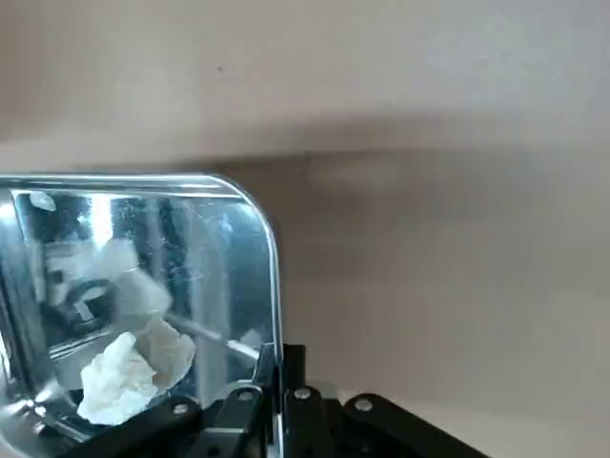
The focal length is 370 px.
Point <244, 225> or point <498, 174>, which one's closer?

Point <244, 225>.

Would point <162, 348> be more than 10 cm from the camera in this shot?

Yes.

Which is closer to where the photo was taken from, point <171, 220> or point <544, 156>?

Point <171, 220>.

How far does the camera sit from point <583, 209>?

Approximately 24 cm.

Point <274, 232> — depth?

Approximately 14 cm.

